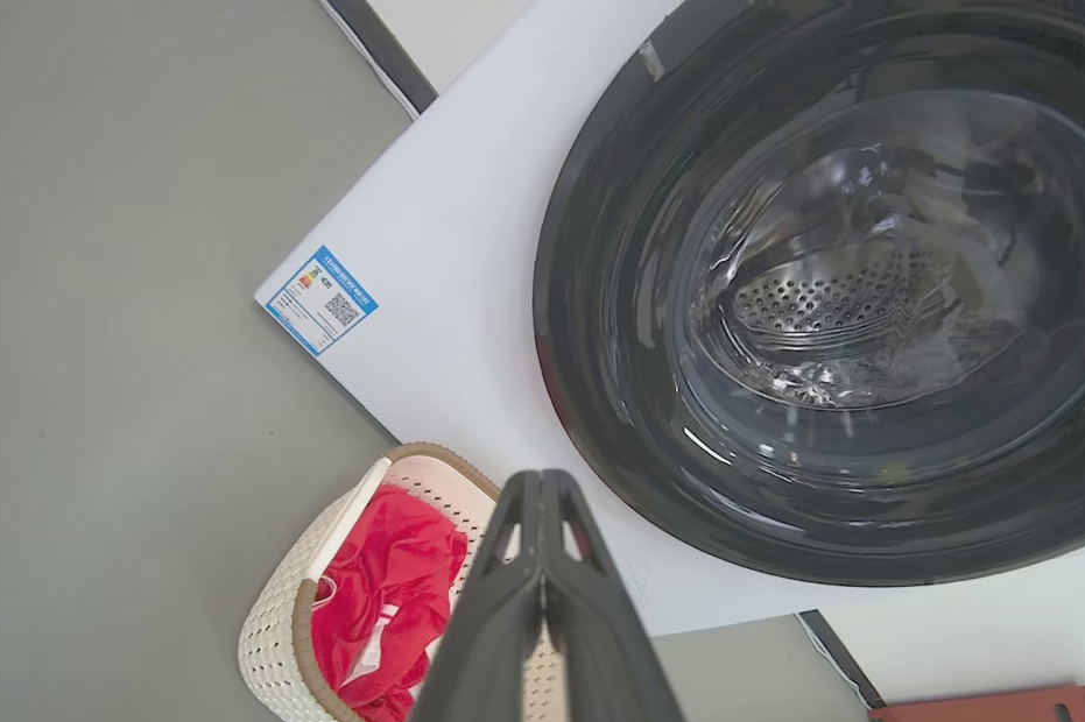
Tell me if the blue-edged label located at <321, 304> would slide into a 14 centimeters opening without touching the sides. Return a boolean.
true

